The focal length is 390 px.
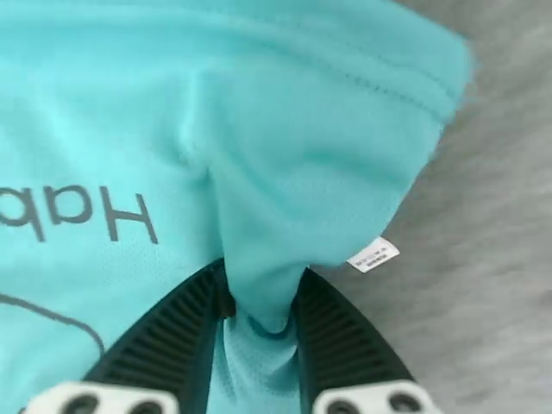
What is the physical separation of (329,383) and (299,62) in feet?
0.286

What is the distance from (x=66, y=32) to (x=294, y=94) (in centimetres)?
7.0

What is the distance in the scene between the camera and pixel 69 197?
0.131m

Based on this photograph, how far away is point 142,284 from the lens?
13.9cm

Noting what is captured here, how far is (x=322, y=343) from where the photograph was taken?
0.306ft

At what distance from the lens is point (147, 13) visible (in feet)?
0.368

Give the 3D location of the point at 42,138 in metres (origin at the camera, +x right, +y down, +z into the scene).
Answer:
(-0.078, -0.022, 0.125)

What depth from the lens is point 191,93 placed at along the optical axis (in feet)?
0.390

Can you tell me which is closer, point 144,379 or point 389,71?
point 144,379

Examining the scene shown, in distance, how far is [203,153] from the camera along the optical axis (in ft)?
0.406

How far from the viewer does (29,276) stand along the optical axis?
0.139 metres

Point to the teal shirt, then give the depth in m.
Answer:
(258, 130), 0.121 m

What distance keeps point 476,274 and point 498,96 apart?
2.54 inches

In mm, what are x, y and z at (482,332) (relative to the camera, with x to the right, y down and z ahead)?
(78, 50, 154)

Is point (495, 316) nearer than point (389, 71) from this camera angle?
No

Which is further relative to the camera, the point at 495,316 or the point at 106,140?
the point at 495,316

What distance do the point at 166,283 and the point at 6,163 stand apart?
0.065 m

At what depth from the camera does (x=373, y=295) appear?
150 mm
